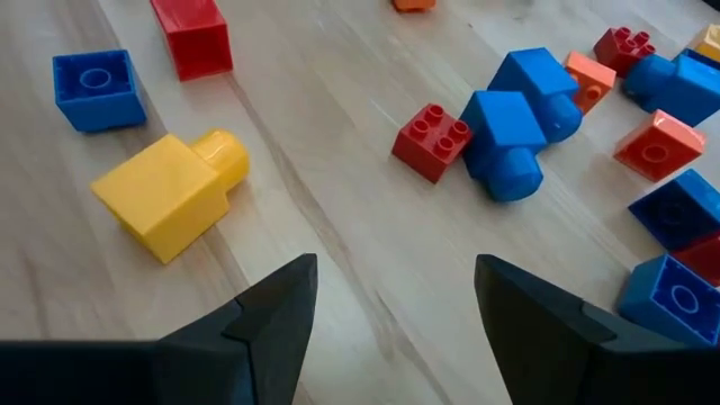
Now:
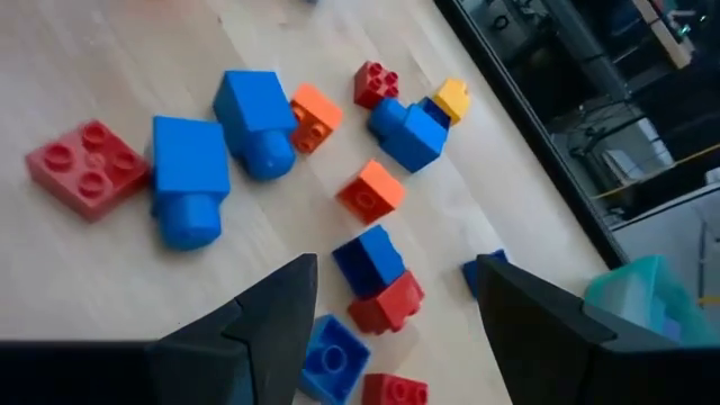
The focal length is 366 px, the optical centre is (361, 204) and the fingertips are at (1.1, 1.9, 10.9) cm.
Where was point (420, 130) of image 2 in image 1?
[699, 76]
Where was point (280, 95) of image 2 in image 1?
[557, 64]
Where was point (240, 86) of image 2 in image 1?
[523, 61]
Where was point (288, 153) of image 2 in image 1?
[576, 112]
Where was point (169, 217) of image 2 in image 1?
[498, 170]
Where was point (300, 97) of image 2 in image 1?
[574, 64]
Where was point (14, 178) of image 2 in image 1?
[383, 156]
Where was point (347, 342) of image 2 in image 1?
[692, 284]
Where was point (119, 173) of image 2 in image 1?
[458, 138]
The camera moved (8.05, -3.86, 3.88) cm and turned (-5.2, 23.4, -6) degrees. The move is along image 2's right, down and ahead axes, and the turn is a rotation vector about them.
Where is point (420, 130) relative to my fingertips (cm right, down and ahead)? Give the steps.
Match in image 1: (699, 76)
Lens distortion: small
With the camera's turn undone = (699, 76) rotated by (5.2, -23.4, 6) degrees = (504, 94)
Parallax in x = 504 - 420 = 84 px
Pixels from centre = 504 - 361 = 143 px
Depth = (focal length × move right - pixels from centre × move ahead) / parallax = (366 × 8.05 - 143 × 3.88) / 84 = (2946.3 - 554.84) / 84 = 2391.46 / 84 = 28.5 cm
Right of the camera = (x - centre x) × depth / focal length = (420 - 361) × 28.5 / 366 = 4.6 cm
Down from the camera = (y - centre y) × depth / focal length = (130 - 204) × 28.5 / 366 = -5.8 cm
From the fingertips = (right, down, depth) - fingertips = (4.6, -5.8, 28.5) - (1.1, 1.9, 10.9) = (3.5, -7.7, 17.6) cm
Between the fingers? no
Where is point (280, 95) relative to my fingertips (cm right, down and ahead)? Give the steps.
Match in image 1: (557, 64)
Lens distortion: small
With the camera's turn undone = (557, 64) rotated by (5.2, -23.4, 6) degrees = (409, 57)
Parallax in x = 409 - 280 = 129 px
Pixels from centre = 409 - 361 = 48 px
Depth = (focal length × move right - pixels from centre × move ahead) / parallax = (366 × 8.05 - 48 × 3.88) / 129 = (2946.3 - 186.24) / 129 = 2760.06 / 129 = 21.4 cm
Right of the camera = (x - centre x) × depth / focal length = (280 - 361) × 21.4 / 366 = -4.7 cm
Down from the camera = (y - centre y) × depth / focal length = (95 - 204) × 21.4 / 366 = -6.4 cm
From the fingertips = (right, down, depth) - fingertips = (-4.7, -6.4, 21.4) - (1.1, 1.9, 10.9) = (-5.8, -8.3, 10.5) cm
Between the fingers? no
